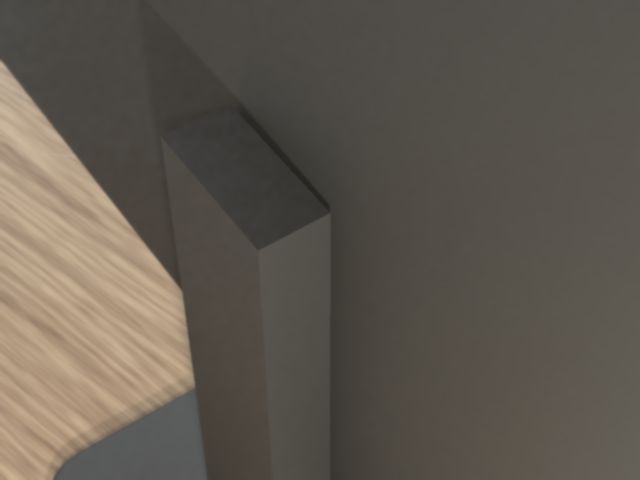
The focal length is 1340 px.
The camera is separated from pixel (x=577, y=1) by 24.7 cm.
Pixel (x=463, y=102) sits 29.9 cm from the camera.
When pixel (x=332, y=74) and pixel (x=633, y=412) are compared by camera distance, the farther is pixel (x=332, y=74).
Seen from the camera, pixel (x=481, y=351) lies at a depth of 34.8 cm.
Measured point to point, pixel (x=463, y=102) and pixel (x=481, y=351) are 7.8 cm apart.
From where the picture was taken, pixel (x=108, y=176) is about 58.9 cm away.
